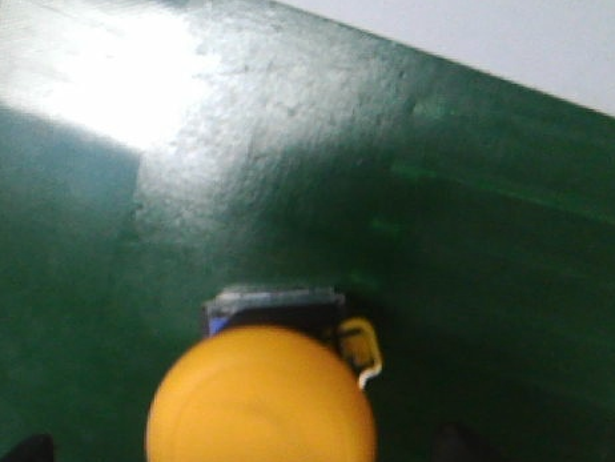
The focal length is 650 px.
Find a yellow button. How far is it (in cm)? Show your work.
Location: (261, 426)
Endpoints: (147, 443), (374, 443)
Size in the image = 374 - 147 = 227 px
Real size: about 3.9 cm
Distance = focal length * real size / size in the image = 650 * 3.9 / 227 = 11.2 cm
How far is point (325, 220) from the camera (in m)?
0.17
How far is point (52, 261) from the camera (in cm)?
18.2
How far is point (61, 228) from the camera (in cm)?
18.1
